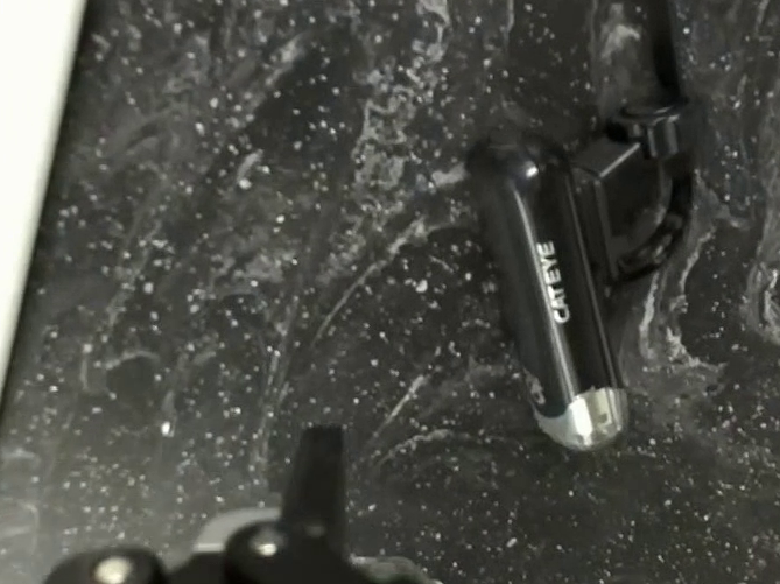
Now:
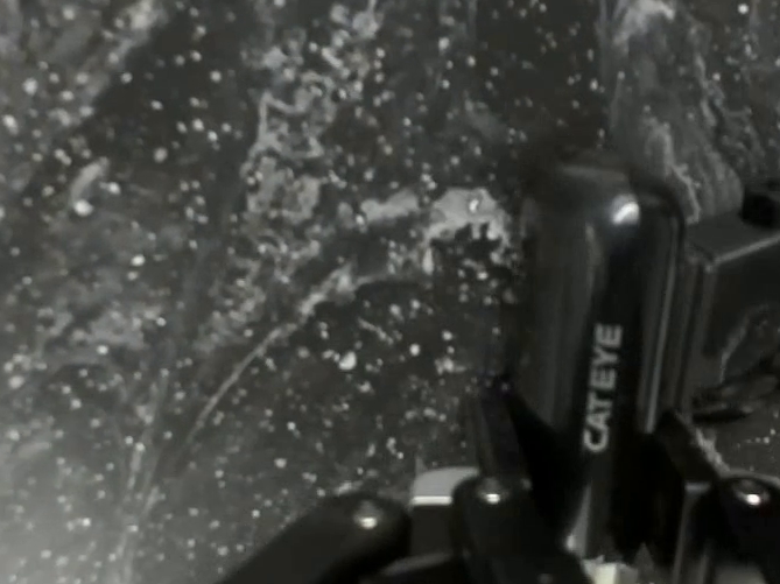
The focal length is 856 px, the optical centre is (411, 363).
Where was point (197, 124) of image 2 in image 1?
[323, 123]
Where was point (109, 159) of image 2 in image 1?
[263, 149]
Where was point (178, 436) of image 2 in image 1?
[304, 345]
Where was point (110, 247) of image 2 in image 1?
[262, 210]
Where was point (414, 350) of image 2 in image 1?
[467, 276]
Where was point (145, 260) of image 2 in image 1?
[285, 219]
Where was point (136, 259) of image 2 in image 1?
[279, 218]
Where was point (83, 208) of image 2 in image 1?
[245, 184]
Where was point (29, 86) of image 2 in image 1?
[213, 103]
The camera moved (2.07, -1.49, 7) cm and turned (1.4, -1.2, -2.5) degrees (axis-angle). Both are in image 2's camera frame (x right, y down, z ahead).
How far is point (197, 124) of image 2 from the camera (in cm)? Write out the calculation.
Same point in image 1: (323, 123)
Lens distortion: small
Without the rotation = (323, 123) rotated by (-1.4, 1.2, 2.5) degrees = (352, 143)
Shift in x = 352 - 197 = 155 px
Pixels from centre = 352 - 411 = -59 px
Depth = (focal length * move right - pixels from centre * move ahead) / shift = (856 * 2.07 - (-59) * 7) / 155 = (1771.92 - (-413)) / 155 = 2184.92 / 155 = 14.1 cm
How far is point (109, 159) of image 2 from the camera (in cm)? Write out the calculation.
Same point in image 1: (263, 149)
Lens distortion: small
Without the rotation = (263, 149) rotated by (-1.4, 1.2, 2.5) degrees = (291, 166)
Shift in x = 291 - 109 = 182 px
Pixels from centre = 291 - 411 = -120 px
Depth = (focal length * move right - pixels from centre * move ahead) / shift = (856 * 2.07 - (-120) * 7) / 182 = (1771.92 - (-840)) / 182 = 2611.92 / 182 = 14.4 cm
